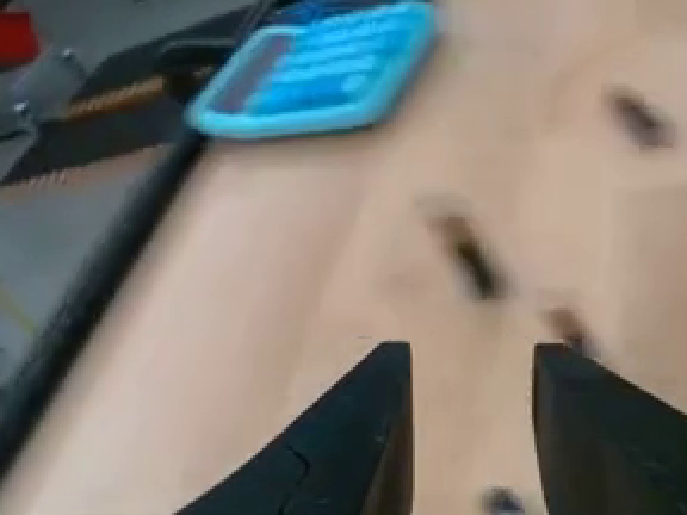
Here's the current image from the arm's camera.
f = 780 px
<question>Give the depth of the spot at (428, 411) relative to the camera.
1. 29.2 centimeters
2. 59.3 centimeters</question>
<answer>1. 29.2 centimeters</answer>
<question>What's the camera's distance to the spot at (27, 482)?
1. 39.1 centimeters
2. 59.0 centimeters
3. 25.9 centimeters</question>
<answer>1. 39.1 centimeters</answer>
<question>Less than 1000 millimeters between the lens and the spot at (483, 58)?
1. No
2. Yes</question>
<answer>2. Yes</answer>
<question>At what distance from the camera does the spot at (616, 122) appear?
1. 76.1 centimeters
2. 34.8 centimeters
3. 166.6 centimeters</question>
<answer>2. 34.8 centimeters</answer>
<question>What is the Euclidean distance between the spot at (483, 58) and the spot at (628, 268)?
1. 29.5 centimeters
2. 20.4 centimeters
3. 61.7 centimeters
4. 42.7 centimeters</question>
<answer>2. 20.4 centimeters</answer>
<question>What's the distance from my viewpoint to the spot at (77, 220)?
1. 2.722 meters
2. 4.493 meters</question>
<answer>1. 2.722 meters</answer>
